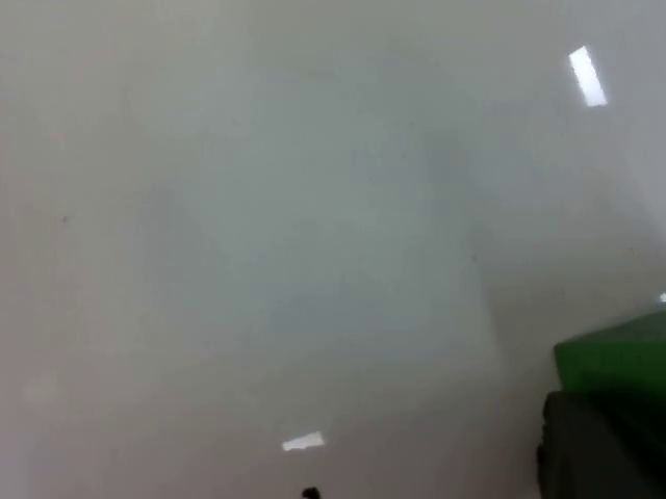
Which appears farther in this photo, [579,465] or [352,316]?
[352,316]

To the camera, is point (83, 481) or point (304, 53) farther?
point (304, 53)

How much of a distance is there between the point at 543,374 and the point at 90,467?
0.288ft

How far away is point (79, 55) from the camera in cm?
11.5

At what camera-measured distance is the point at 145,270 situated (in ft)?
0.369

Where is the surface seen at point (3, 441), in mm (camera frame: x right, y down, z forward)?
(-52, 28, 100)

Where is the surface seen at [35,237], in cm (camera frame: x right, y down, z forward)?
(-5.0, -0.4, 10.7)

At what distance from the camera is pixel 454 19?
0.142 meters

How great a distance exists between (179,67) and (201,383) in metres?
0.059

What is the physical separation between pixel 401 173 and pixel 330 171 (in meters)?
0.015

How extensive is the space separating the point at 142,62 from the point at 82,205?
0.029 metres

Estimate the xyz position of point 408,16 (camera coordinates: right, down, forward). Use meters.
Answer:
(0.015, -0.053, 0.139)

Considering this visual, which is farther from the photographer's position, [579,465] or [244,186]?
[244,186]

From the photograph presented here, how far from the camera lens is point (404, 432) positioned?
4.90 inches

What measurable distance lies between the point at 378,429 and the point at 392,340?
1.7 centimetres

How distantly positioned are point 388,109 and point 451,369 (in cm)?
5.6

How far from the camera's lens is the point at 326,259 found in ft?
0.411

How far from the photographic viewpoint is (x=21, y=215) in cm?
10.7

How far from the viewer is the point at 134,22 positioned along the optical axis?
120 mm

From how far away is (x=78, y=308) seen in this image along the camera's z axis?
0.107 m

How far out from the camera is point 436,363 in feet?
0.421
